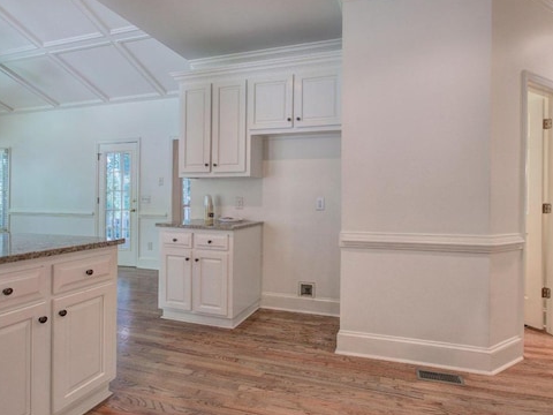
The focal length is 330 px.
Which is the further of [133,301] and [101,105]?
[101,105]

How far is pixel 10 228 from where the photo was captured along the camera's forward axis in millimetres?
6737

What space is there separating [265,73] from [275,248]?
1.77 meters

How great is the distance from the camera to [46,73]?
5.33m

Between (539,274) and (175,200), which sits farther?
(175,200)

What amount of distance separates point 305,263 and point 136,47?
353cm

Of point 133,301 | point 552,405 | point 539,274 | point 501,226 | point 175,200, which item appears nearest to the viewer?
point 552,405

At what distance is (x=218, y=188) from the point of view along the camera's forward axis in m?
3.81

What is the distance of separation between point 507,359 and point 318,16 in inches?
118

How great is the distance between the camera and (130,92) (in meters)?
5.43

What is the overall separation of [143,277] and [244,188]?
7.84ft

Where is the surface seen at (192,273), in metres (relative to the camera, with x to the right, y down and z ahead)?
(-0.76, 0.61, 3.18)

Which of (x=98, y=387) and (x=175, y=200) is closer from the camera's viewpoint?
(x=98, y=387)

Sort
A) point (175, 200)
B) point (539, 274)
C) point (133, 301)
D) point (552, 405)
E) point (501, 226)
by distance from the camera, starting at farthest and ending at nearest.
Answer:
point (175, 200)
point (133, 301)
point (539, 274)
point (501, 226)
point (552, 405)

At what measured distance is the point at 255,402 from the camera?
197 centimetres

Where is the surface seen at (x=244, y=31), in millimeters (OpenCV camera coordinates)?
(-283, -1625, 3091)

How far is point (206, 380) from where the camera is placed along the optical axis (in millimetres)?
2212

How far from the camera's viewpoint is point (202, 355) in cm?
257

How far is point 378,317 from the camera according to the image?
2.41 meters

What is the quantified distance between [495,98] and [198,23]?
249cm

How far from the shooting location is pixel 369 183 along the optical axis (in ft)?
7.90

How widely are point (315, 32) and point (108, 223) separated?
15.1 ft

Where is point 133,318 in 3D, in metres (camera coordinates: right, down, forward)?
(-1.36, 1.06, 3.37)
